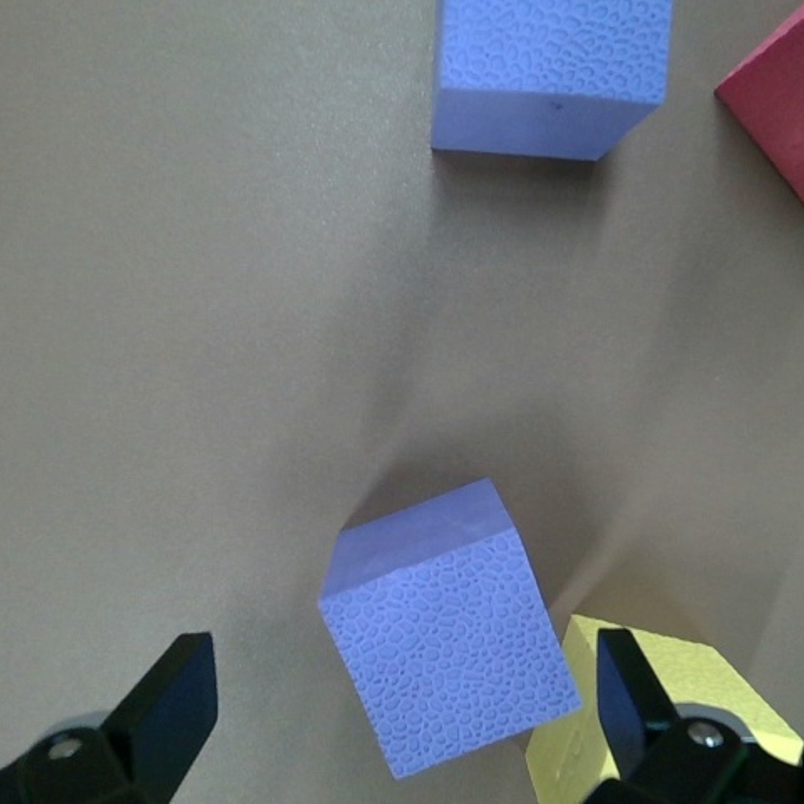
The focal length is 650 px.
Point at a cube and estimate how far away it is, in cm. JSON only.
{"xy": [432, 610], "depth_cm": 18.4}
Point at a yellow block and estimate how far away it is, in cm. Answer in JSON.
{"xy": [570, 761], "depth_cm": 21.8}
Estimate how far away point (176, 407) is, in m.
0.230
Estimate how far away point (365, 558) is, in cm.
20.1
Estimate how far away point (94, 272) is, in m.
0.223
